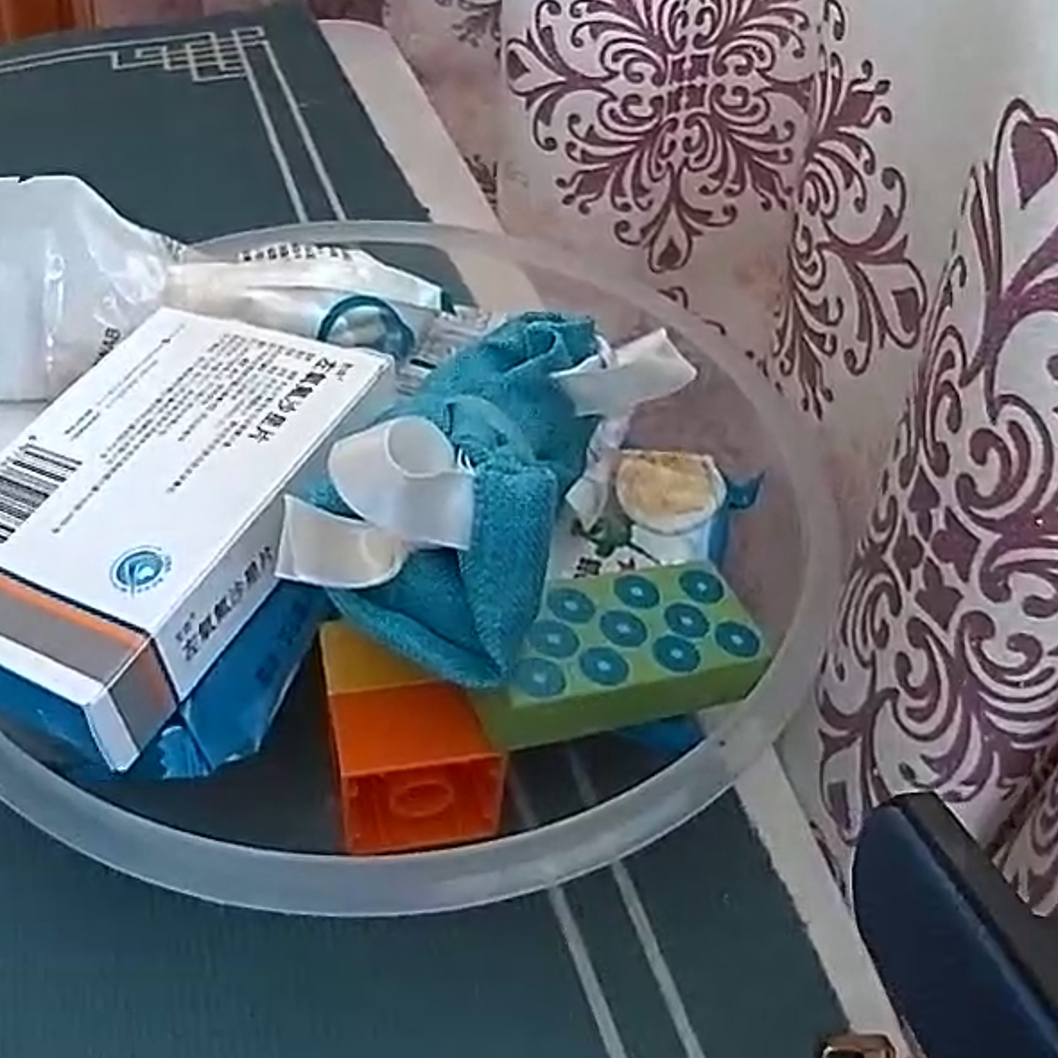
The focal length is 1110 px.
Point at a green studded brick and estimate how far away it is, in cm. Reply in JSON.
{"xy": [624, 653], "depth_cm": 20.6}
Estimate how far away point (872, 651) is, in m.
0.192
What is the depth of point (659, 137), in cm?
36.1
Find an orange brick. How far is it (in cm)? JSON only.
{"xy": [409, 761], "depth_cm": 20.0}
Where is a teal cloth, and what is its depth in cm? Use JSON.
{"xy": [490, 501], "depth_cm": 17.7}
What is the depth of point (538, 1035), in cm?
19.0
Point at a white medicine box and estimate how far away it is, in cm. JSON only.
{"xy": [149, 501], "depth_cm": 20.6}
